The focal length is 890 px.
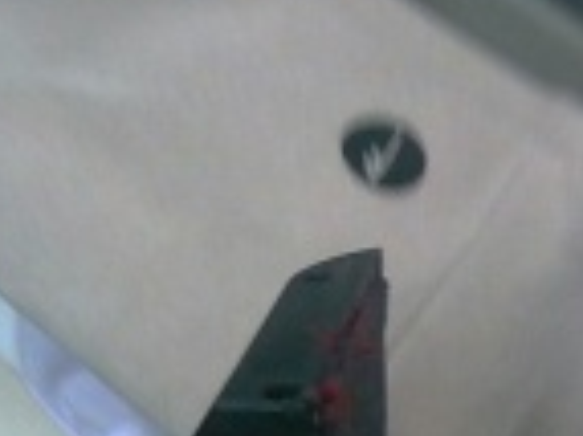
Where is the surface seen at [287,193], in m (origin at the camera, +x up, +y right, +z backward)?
(0.004, 0.000, -0.150)

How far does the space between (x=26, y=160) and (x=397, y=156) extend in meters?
0.063

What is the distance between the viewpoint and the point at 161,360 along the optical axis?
5.47 inches

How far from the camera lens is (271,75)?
6.46 inches

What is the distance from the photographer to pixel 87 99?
6.61 inches

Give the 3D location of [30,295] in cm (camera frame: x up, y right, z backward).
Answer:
(-1.3, -4.0, -15.2)

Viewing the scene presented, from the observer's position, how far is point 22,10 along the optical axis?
180 millimetres

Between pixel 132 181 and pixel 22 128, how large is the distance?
0.080 feet

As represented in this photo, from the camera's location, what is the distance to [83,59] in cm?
17.3

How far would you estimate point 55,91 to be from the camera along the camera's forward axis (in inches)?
6.71

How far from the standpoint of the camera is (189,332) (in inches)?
5.52

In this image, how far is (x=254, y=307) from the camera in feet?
0.459

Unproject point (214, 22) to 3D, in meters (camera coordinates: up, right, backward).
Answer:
(0.035, -0.013, -0.172)

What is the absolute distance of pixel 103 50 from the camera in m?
0.173
